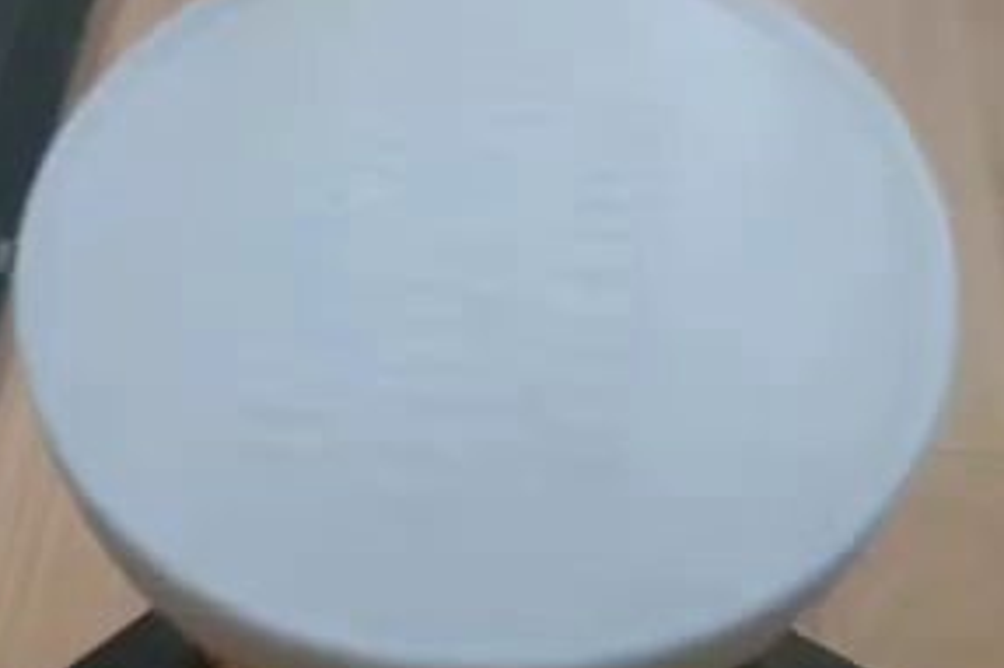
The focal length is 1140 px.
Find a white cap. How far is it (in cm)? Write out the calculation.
Location: (484, 278)
Endpoints: (19, 323), (953, 323)
Size in the image = 953 − 19 = 934 px
Real size ≈ 4.5 cm
Distance from the camera = focal length × real size / size in the image = 1140 × 4.5 / 934 = 5.5 cm
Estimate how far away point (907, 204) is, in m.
0.056
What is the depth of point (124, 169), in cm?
6.0
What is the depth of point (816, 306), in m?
0.052
